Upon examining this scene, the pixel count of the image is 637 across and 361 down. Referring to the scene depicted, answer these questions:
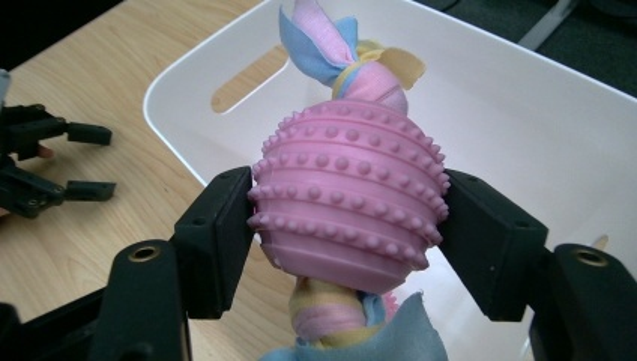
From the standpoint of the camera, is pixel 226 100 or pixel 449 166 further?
pixel 226 100

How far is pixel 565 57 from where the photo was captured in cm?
124.6

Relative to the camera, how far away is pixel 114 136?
38.1cm

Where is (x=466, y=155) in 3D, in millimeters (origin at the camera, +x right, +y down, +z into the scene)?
(124, -20, 272)

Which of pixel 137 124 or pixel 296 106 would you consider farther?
pixel 137 124

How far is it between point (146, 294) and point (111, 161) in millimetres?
370

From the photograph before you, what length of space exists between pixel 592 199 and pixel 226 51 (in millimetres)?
260

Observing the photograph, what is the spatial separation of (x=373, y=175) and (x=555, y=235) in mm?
226

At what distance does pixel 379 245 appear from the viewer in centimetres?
7.4

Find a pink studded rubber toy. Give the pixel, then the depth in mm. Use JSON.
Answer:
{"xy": [347, 196], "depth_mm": 74}

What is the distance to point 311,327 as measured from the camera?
75 millimetres

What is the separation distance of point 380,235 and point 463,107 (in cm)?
20.6

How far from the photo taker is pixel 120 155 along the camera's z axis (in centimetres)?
36.7

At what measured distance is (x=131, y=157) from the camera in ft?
1.196

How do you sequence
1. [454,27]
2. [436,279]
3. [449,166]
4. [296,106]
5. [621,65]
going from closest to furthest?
[454,27] → [436,279] → [449,166] → [296,106] → [621,65]

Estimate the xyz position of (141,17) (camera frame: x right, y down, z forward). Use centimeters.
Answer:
(-26.5, -24.5, 48.8)

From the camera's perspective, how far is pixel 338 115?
0.081m

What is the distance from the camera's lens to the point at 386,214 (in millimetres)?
75
